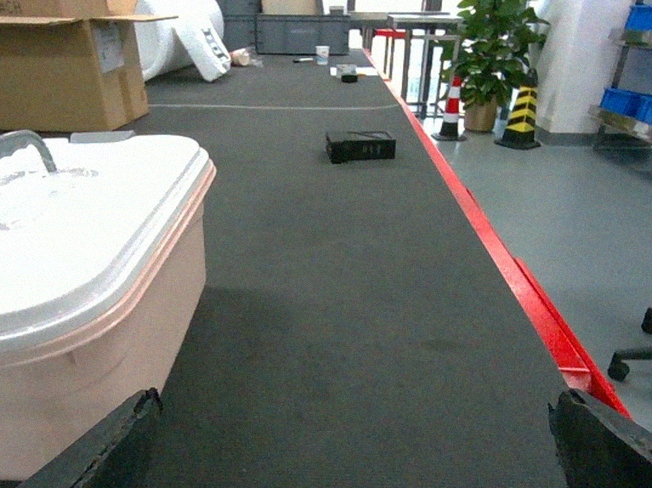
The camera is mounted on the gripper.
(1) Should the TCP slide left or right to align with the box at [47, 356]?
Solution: left
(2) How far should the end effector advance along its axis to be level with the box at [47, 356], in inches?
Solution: 4.4 inches
